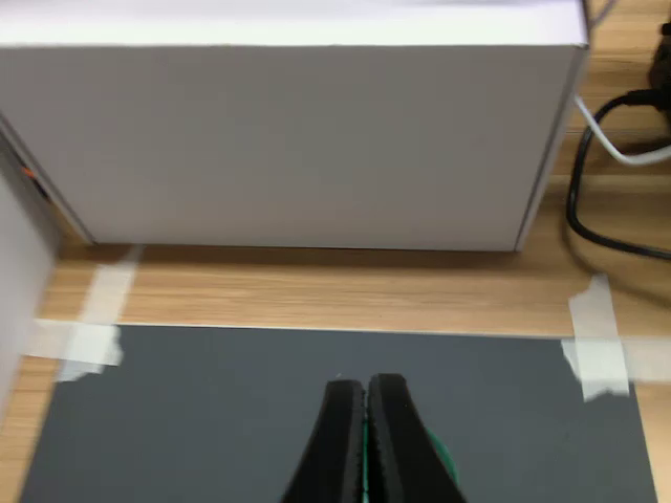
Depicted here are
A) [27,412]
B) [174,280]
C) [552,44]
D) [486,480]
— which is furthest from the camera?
[174,280]

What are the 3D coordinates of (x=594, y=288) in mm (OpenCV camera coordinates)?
(188, 27, 465)

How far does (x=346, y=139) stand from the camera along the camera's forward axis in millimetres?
395

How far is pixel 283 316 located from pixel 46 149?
0.199m

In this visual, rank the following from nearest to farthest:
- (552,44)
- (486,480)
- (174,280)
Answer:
1. (552,44)
2. (486,480)
3. (174,280)

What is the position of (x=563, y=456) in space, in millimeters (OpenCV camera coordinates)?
(142, 128, 402)

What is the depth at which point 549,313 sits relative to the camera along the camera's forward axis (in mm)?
457

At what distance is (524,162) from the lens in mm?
397

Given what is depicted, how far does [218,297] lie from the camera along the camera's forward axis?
19.18 inches

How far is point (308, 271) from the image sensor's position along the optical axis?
49.3 cm

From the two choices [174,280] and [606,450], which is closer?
[606,450]

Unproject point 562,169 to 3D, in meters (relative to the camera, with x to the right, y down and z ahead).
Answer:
(0.188, -0.068, 0.531)

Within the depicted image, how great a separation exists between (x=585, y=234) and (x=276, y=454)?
26.5 cm

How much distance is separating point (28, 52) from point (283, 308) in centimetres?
23.5

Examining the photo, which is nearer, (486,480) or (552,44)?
(552,44)

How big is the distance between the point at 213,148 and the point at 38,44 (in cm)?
11.4

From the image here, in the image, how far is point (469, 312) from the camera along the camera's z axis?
46.2 centimetres

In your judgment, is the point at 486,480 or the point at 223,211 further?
the point at 223,211

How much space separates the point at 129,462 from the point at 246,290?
14.4 cm

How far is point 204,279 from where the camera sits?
1.632 ft

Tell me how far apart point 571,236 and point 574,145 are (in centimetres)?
9.6

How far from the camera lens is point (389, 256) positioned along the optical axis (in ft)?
1.624

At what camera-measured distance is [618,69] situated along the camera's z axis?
1.954 ft
